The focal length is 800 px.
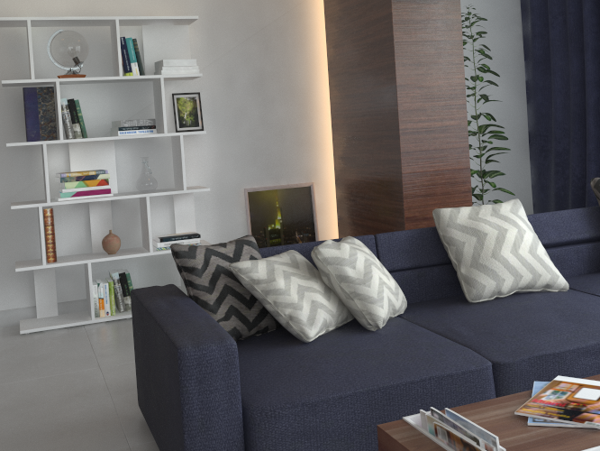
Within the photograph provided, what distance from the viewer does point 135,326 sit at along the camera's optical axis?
3158mm

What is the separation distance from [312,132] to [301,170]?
11.1 inches

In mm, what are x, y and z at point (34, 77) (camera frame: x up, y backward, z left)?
(911, -4918, 1623)

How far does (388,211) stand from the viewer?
15.6ft

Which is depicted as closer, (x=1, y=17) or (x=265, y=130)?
(x=1, y=17)

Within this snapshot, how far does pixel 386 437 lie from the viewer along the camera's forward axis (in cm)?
200

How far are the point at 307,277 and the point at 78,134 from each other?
235 centimetres

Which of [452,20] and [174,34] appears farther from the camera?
[174,34]

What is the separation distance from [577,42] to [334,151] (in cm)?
185

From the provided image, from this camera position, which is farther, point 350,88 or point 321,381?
point 350,88

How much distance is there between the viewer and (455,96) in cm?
459

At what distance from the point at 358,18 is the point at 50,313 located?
2619 mm

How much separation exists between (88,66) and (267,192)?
1.42 metres

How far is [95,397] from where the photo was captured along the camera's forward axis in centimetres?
355

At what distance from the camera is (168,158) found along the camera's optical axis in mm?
5237

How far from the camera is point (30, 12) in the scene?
4.87 metres

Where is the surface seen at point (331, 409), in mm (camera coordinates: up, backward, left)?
(-540, -2418, -97)

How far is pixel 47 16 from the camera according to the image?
490 centimetres

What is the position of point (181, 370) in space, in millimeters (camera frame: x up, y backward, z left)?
(-402, -2315, 330)

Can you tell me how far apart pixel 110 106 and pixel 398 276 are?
2503 mm

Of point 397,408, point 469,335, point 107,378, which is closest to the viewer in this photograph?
point 397,408

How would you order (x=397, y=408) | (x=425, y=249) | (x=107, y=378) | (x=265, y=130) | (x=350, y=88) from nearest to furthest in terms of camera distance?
(x=397, y=408) → (x=425, y=249) → (x=107, y=378) → (x=350, y=88) → (x=265, y=130)

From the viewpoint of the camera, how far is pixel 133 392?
3.56 metres
